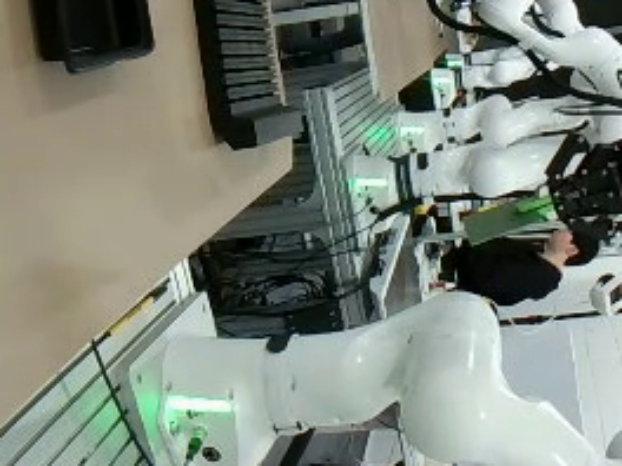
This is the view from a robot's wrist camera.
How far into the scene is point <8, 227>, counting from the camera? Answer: Close to 20.7 inches.
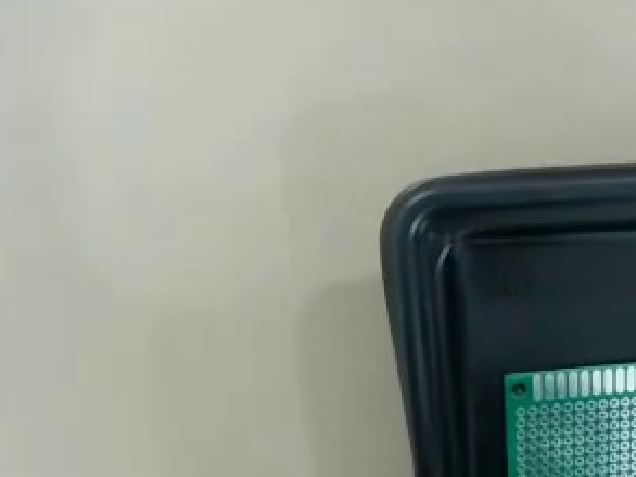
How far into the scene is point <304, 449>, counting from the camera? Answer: Close to 6.3 inches.
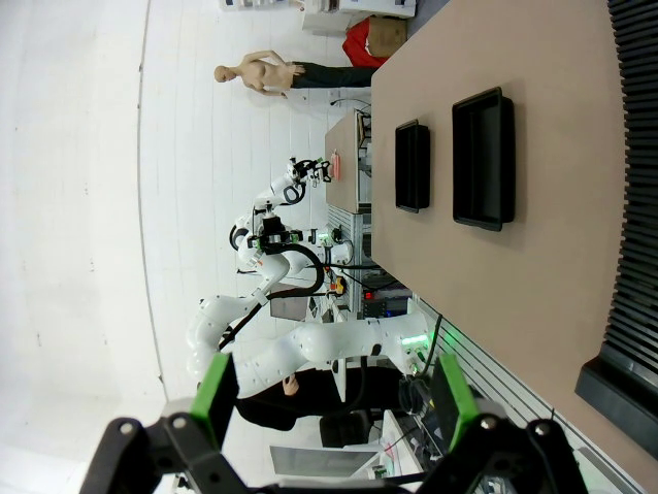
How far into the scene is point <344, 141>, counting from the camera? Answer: Close to 89.0 inches.
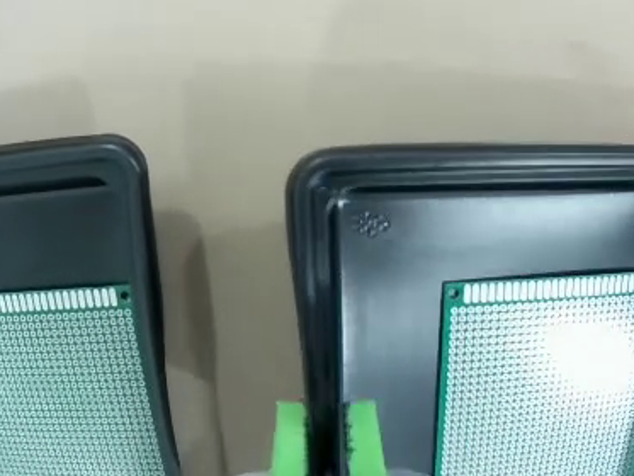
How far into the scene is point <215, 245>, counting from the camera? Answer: Close to 6.9 inches.
